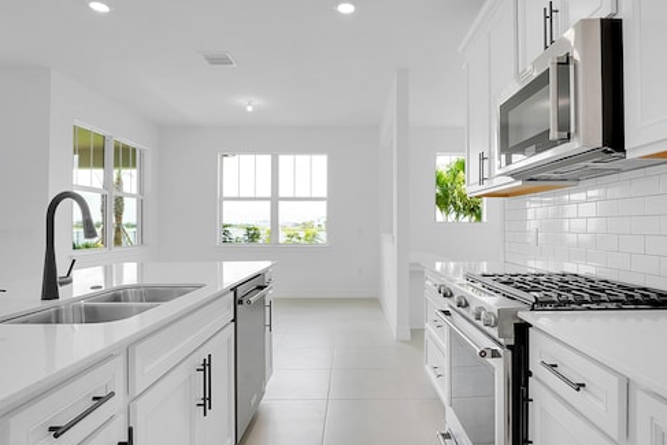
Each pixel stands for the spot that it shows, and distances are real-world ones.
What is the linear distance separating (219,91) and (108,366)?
15.9 feet

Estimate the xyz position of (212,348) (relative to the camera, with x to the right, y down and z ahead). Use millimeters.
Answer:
(-497, 523, 1966)

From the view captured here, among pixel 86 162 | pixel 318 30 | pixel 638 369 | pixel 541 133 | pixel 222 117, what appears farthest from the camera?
pixel 222 117

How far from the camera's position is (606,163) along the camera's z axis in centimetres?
170

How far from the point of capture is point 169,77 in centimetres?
508

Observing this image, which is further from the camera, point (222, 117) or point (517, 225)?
point (222, 117)

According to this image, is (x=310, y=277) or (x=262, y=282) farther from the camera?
(x=310, y=277)

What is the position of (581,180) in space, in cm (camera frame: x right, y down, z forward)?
(122, -21, 223)

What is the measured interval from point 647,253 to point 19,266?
552cm

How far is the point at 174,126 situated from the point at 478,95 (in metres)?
5.86

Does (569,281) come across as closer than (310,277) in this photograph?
Yes

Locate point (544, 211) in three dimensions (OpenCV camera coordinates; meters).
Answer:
(1.22, -0.06, 2.64)

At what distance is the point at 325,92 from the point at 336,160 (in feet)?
6.45

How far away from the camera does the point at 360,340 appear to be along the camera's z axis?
465 centimetres

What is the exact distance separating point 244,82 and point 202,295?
152 inches

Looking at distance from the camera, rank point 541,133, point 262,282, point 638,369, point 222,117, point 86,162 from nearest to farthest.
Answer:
point 638,369, point 541,133, point 262,282, point 86,162, point 222,117

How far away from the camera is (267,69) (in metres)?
4.76

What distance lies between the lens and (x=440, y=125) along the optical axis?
745 cm

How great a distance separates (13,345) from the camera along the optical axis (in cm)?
114

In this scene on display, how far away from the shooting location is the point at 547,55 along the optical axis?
5.65 ft

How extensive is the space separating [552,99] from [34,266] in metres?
5.17

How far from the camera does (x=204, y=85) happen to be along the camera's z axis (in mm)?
5356

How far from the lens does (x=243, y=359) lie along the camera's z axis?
7.84 feet
